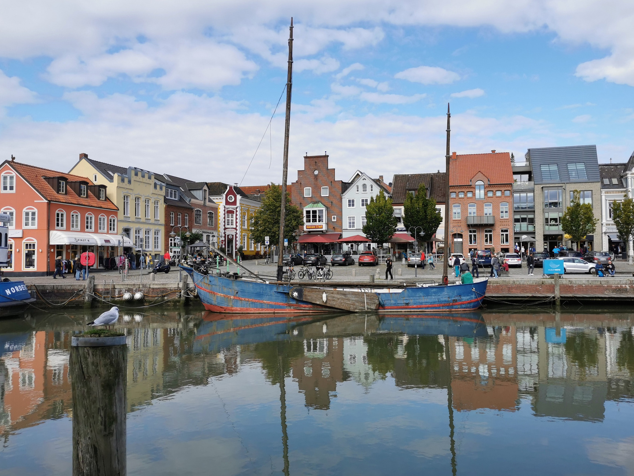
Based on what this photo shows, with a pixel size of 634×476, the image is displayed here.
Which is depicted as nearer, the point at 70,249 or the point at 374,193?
the point at 70,249

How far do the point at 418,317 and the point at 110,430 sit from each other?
20026 millimetres

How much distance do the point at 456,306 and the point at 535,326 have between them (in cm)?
405

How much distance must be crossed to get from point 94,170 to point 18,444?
125ft

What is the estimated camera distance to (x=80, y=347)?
4.81 meters

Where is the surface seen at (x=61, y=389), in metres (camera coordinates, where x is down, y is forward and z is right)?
(3.56, 11.82, -6.02)

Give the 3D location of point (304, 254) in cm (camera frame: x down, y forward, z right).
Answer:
(152, 4741, -119)

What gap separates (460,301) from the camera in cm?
2409

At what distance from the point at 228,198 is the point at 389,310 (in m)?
9.48

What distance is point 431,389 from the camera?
11735 millimetres

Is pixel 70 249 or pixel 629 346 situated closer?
pixel 629 346

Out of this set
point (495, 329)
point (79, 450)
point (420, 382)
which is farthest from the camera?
point (495, 329)

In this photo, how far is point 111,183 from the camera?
42820 mm

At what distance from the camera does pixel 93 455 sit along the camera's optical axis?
4.82 meters

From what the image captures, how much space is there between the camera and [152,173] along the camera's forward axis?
47840mm

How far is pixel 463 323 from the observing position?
21620 mm

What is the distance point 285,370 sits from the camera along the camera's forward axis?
13755 millimetres

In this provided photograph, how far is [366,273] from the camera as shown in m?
34.8

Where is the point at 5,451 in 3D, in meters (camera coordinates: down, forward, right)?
(3.47, 8.19, -5.08)

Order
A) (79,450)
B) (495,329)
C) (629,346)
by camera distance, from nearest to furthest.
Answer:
(79,450)
(629,346)
(495,329)

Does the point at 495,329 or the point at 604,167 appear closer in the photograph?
the point at 495,329

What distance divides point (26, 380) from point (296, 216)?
4007cm

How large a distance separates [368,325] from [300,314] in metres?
3.93
